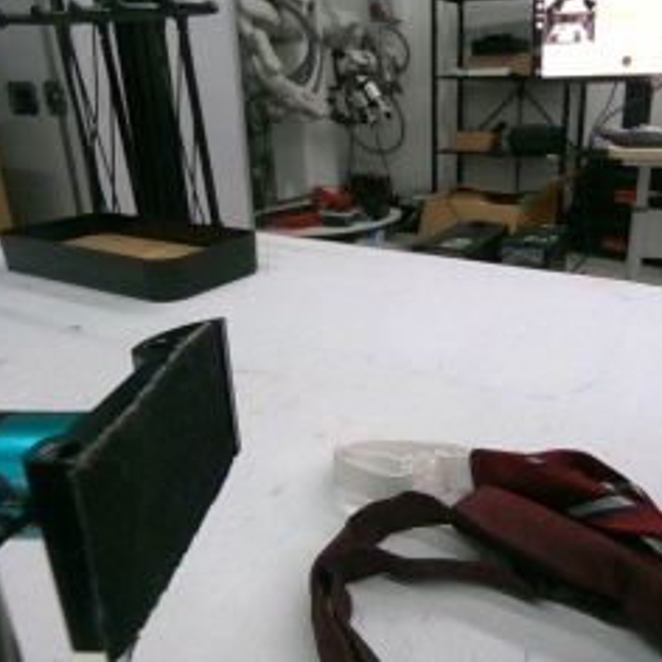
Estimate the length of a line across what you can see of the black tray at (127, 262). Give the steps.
Actual span ≈ 20.1 cm
Edge pixels: (0, 243), (254, 269)
Span in pixels = √((254 − 0)² + (269 − 243)²) = 255 px
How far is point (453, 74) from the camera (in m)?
3.06
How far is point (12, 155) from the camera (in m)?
2.12
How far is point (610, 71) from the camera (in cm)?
162.3
